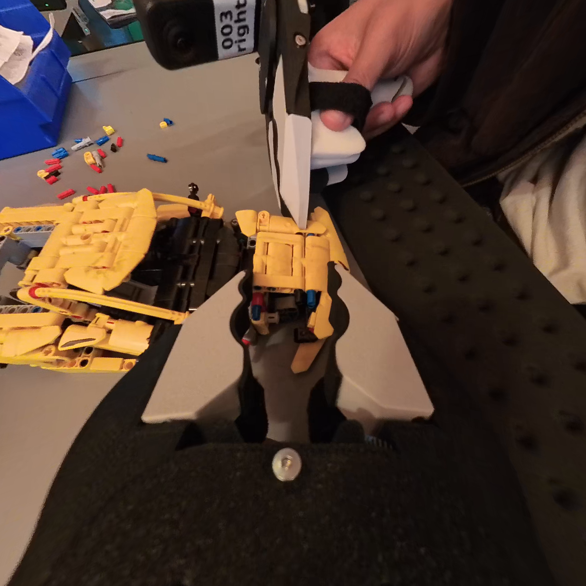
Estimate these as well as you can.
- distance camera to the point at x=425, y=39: 6.4 inches
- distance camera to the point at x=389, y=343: 3.3 inches
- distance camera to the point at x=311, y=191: 7.6 inches
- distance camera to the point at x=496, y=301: 5.8 inches
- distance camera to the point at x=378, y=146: 8.7 inches
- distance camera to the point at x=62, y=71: 13.2 inches
